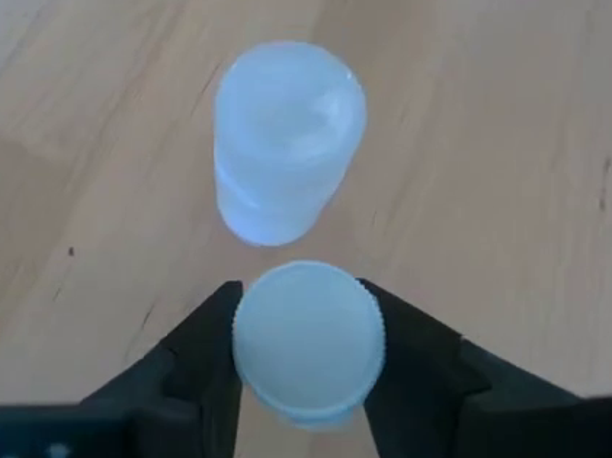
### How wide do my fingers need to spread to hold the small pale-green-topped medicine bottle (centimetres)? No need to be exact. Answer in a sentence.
The small pale-green-topped medicine bottle is roughly 3 cm across.

